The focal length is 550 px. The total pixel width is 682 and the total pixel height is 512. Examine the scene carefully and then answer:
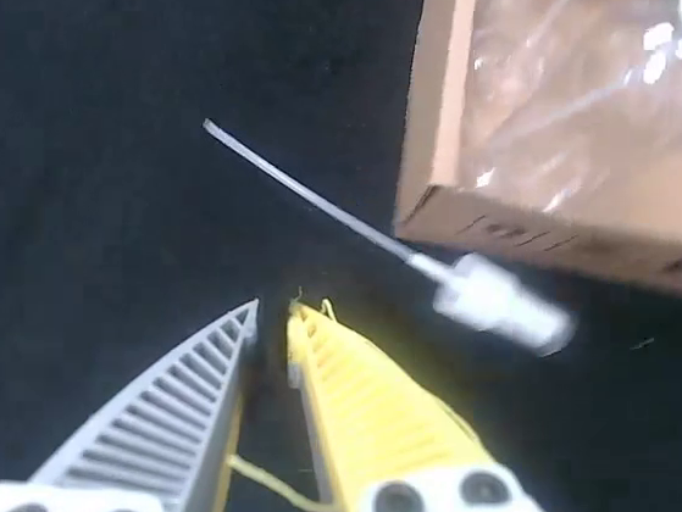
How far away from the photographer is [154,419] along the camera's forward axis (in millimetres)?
92

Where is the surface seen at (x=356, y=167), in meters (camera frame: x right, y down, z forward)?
(0.006, -0.035, 0.221)

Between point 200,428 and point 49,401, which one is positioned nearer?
point 200,428

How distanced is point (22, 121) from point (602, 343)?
0.236 metres

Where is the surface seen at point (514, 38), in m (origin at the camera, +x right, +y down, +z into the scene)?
(0.076, -0.096, 0.245)

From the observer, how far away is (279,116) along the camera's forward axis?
22.4 centimetres

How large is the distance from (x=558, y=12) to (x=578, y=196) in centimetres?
9.1

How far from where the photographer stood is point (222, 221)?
209mm

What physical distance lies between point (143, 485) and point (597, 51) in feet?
0.830

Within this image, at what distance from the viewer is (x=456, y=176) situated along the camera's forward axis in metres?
0.164

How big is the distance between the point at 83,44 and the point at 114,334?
0.399 feet

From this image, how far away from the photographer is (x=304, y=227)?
0.694ft

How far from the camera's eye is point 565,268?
218mm

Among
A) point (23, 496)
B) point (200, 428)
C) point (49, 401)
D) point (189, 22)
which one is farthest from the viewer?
point (189, 22)

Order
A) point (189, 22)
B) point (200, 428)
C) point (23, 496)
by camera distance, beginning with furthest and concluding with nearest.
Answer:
point (189, 22)
point (200, 428)
point (23, 496)

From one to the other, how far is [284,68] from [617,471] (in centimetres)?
19.6

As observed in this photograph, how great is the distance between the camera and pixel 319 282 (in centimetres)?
20.6

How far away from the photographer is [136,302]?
0.197m

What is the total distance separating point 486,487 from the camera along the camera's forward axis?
80 mm

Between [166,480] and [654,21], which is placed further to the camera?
[654,21]

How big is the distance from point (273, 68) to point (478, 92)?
87 mm

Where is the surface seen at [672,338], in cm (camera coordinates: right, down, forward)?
(12.4, 3.1, 21.4)

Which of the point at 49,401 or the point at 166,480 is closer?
the point at 166,480
